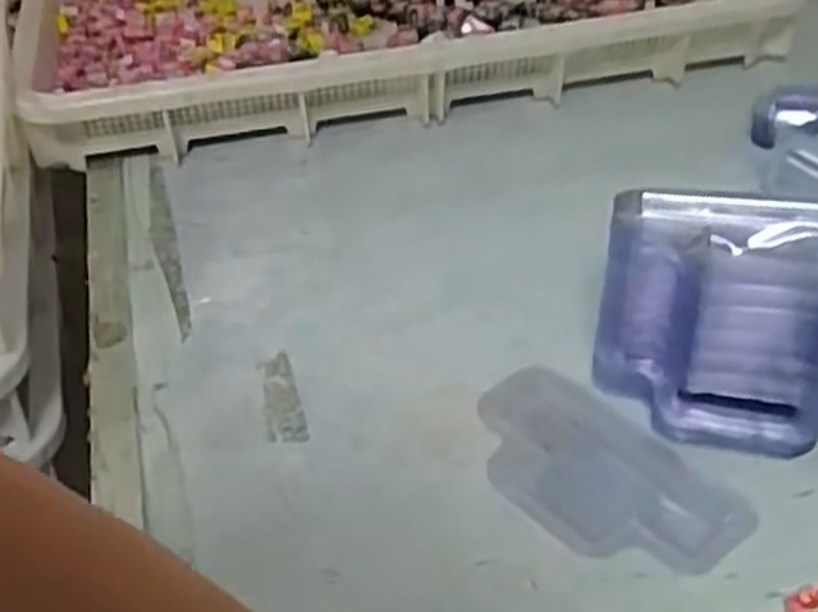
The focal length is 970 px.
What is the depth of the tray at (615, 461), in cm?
46.2
